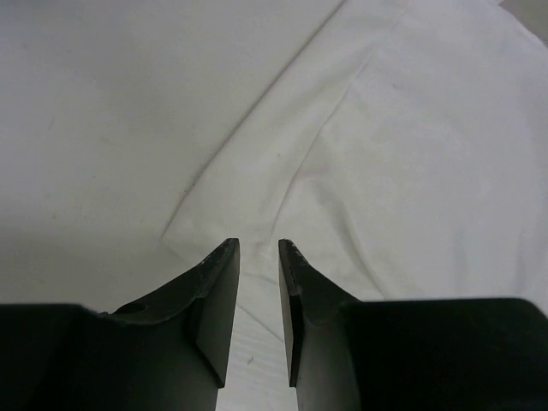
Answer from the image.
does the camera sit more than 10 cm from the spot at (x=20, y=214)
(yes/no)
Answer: Yes
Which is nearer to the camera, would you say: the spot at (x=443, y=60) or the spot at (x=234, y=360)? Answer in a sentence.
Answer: Looking at the spot at (x=443, y=60) and the spot at (x=234, y=360), what sits nearer the lens is the spot at (x=234, y=360).
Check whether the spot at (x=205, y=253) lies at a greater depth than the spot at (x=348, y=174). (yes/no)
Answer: No
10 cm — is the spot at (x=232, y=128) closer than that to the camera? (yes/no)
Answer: No
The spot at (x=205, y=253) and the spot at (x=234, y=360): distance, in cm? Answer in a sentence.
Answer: From the spot at (x=205, y=253) to the spot at (x=234, y=360) it is 6.9 cm.
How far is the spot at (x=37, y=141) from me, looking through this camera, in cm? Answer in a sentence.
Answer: Along the camera's viewing axis, the spot at (x=37, y=141) is 18.3 cm out.
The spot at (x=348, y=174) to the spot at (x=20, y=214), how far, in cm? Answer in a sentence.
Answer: Measured in 3D, the distance from the spot at (x=348, y=174) to the spot at (x=20, y=214) is 20.5 cm.
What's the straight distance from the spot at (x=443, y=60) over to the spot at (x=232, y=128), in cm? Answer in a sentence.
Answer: The segment joining the spot at (x=443, y=60) and the spot at (x=232, y=128) has a length of 20.0 cm.
